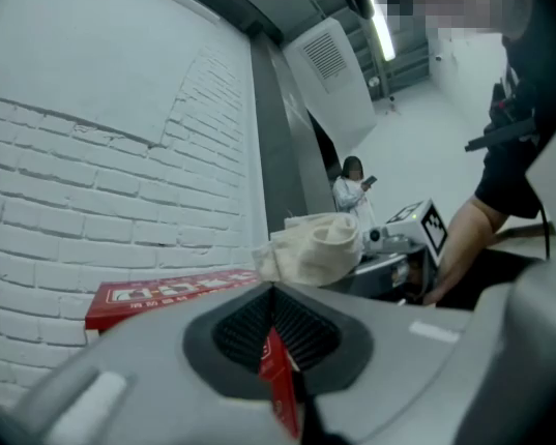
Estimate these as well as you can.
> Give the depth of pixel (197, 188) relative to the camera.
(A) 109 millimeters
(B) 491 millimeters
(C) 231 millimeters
(B)
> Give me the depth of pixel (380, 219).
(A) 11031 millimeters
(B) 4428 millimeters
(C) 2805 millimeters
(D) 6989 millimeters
(C)
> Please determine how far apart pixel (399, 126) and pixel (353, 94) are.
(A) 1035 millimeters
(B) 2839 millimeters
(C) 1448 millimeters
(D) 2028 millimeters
(C)
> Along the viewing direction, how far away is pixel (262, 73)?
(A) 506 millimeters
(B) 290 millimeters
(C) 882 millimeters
(C)
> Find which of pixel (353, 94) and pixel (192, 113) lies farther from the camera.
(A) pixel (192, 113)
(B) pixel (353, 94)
(B)
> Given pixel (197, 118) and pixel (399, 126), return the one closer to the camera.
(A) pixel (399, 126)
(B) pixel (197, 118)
(B)
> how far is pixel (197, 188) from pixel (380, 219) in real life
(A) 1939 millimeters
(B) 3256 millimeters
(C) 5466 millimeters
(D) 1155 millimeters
(B)
